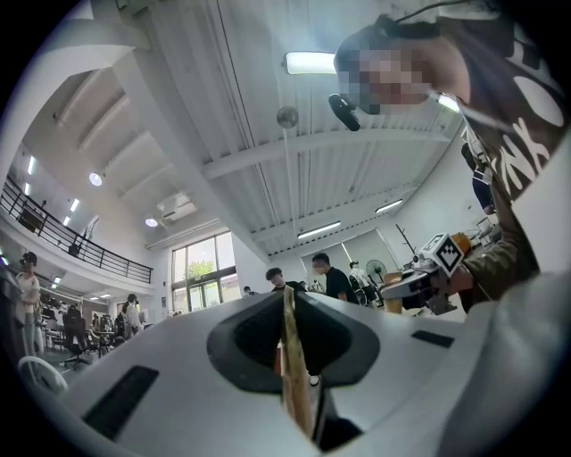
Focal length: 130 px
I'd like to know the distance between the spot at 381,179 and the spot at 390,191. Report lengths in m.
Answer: The straight-line distance between the spot at 381,179 and the spot at 390,191 is 0.96 m.
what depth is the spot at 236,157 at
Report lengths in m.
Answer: The camera is separated from the spot at 236,157 by 1.44 m.
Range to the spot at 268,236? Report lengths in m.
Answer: From the lens, the spot at 268,236 is about 3.18 m away.
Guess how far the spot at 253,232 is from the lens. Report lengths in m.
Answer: The photo places the spot at 253,232 at a depth of 3.17 m.
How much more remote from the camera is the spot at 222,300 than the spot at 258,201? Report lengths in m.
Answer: With the spot at 258,201 set to zero depth, the spot at 222,300 sits at 2.25 m.
